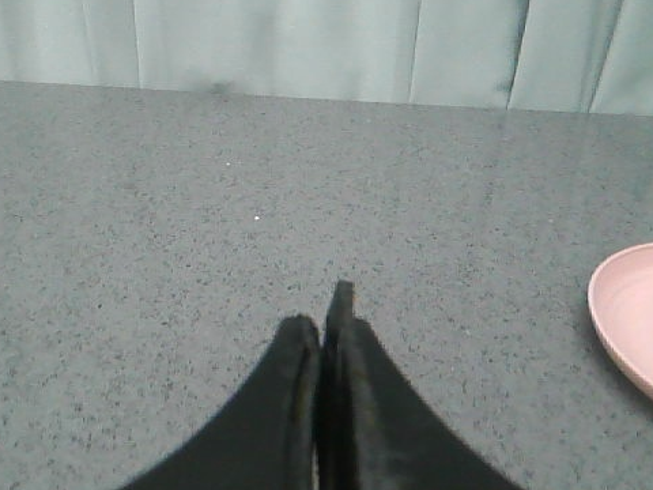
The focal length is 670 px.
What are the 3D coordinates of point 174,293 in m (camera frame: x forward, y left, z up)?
(0.464, 0.105, -0.033)

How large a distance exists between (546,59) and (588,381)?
44.8 cm

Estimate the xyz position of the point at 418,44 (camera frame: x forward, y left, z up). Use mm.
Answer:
(735, -102, 224)

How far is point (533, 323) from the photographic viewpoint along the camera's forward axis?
44.9 cm

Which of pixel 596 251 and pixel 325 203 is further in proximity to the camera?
pixel 325 203

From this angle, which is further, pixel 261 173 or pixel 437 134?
pixel 437 134

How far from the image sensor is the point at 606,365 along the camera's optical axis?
418 mm

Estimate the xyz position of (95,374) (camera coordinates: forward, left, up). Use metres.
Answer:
(0.396, 0.134, -0.075)

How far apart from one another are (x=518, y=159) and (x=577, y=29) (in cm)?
17.8

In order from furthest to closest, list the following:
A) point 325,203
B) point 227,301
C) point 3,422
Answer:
point 325,203
point 227,301
point 3,422

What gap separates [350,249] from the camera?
0.52m

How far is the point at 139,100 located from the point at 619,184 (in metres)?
0.52

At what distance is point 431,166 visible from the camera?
644 millimetres

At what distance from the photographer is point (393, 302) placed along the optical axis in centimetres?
46.2

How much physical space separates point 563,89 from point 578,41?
0.183 ft

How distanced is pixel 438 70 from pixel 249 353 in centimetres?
46.3

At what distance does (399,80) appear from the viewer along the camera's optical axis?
2.507 feet

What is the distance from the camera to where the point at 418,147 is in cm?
67.8

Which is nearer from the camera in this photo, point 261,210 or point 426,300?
point 426,300

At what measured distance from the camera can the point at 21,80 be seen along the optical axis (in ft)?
2.58

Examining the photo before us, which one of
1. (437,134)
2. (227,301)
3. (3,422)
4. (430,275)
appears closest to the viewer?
(3,422)

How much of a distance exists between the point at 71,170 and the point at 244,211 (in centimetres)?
17.4

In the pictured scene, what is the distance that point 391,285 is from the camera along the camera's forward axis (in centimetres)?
48.0
